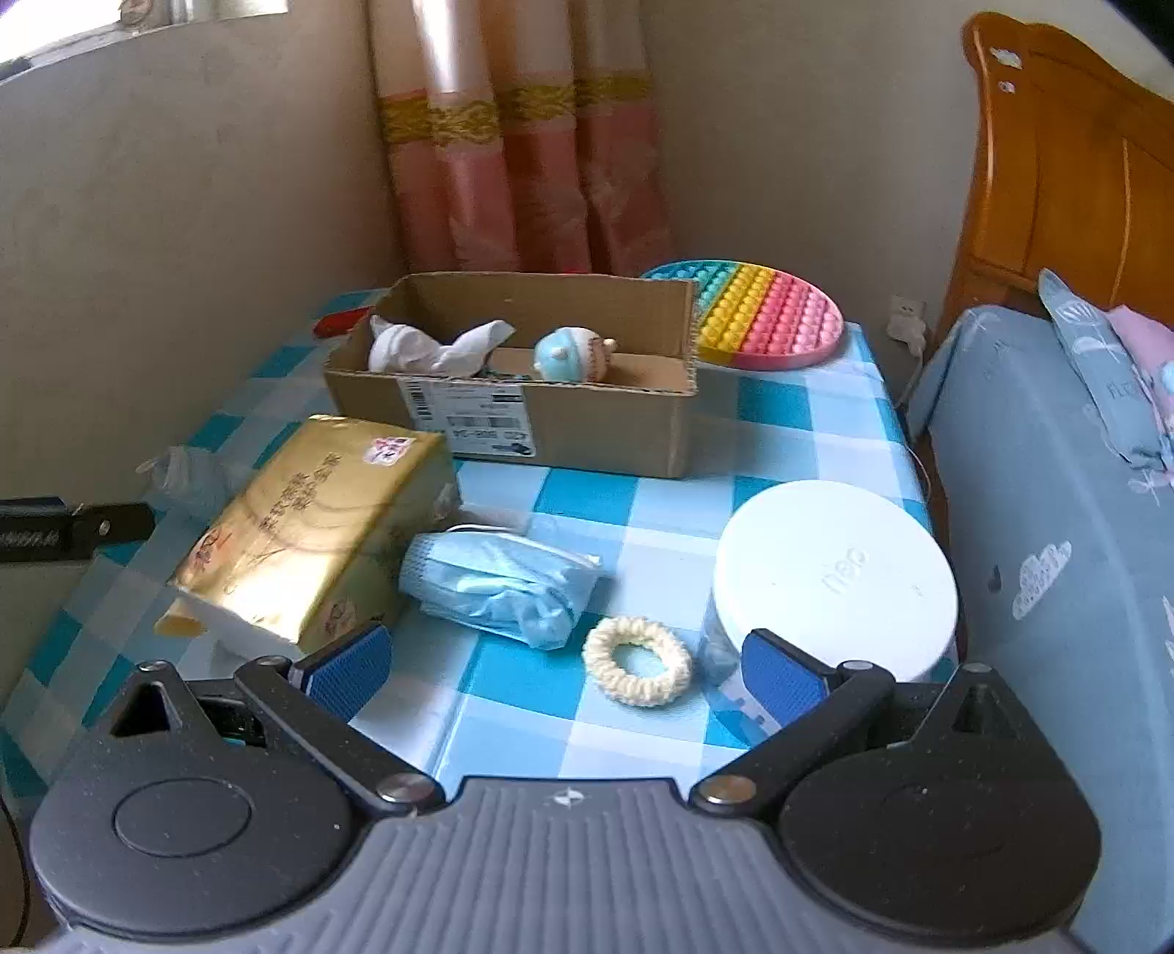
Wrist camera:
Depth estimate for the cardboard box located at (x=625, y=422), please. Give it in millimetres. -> 288 mm.
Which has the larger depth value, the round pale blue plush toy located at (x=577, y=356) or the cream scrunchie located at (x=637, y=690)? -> The round pale blue plush toy lies farther out.
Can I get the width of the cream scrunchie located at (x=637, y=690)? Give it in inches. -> I'd estimate 1.9 in.
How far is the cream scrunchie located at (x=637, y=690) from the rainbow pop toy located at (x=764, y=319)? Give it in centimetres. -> Around 34.4 cm, point to point.
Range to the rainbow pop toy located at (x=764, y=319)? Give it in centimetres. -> It's roughly 42.6 cm from the lens.
